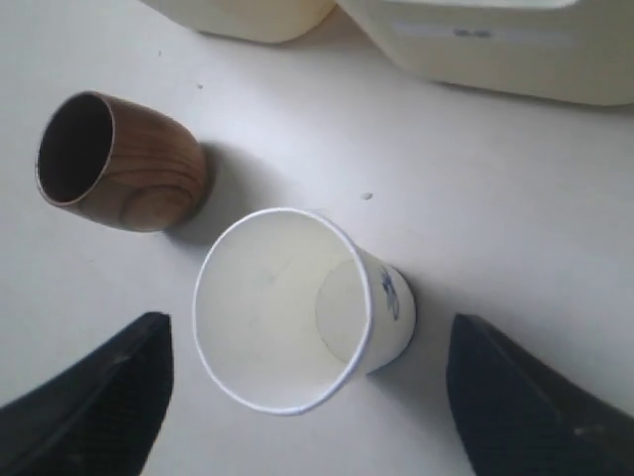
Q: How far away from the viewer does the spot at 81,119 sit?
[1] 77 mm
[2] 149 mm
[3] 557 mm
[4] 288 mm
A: 4
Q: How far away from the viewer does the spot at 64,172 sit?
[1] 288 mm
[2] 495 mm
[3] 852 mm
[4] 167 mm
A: 1
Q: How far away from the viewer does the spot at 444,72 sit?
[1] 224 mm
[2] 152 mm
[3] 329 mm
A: 1
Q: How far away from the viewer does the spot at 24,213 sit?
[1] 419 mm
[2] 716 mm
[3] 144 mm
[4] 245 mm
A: 1
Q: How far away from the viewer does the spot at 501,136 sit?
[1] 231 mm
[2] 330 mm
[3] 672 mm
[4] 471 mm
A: 1
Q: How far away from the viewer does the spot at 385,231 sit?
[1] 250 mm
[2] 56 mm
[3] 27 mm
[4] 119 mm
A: 1
